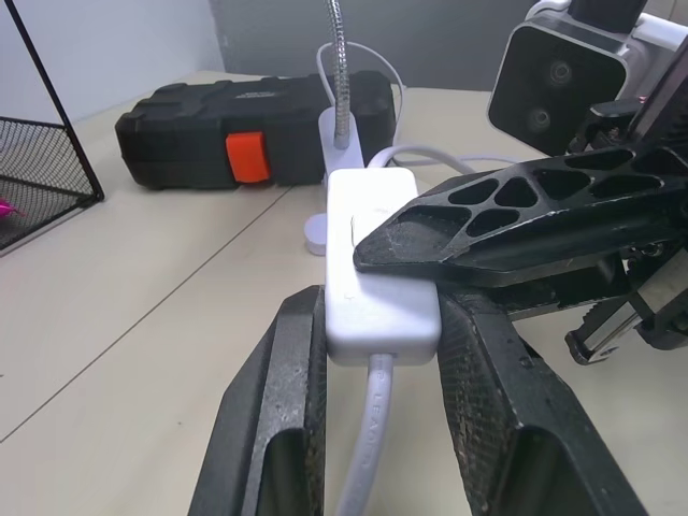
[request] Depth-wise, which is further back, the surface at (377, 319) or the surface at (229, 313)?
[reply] the surface at (229, 313)
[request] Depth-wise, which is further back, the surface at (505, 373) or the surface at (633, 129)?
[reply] the surface at (633, 129)
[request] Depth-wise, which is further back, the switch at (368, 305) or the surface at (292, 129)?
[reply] the surface at (292, 129)
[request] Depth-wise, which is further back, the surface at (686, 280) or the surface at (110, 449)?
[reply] the surface at (110, 449)
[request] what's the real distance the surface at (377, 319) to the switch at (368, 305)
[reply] 0.4 centimetres
